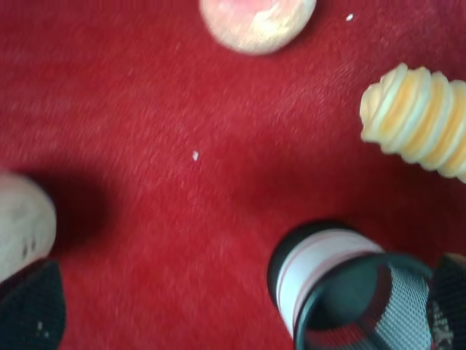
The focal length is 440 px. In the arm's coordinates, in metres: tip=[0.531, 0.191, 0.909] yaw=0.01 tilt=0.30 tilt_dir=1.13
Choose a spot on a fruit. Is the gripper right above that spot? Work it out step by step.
Fruit: pixel (258, 22)
Spot straight below the gripper: (204, 185)
Error right in the image ≈ 0.028 m
Error up in the image ≈ 0.099 m
Image right, in the arm's axes = (cos(yaw), sin(yaw)) = (cos(0.01), sin(0.01)) = (1.000, 0.010)
Image up, in the arm's axes = (-sin(yaw), cos(yaw)) = (-0.010, 1.000)
Move = error right · image right + error up · image up = 0.028 · (1.000, 0.010) + 0.099 · (-0.010, 1.000) = (0.027, 0.099) m
Target = tip + move = (0.531, 0.191) + (0.027, 0.099) = (0.558, 0.290) m
Length of the move = √(0.027² + 0.099²) = 0.103 m
Lined up (within 0.02 m)? 0.103 ≥ 0.02, so no
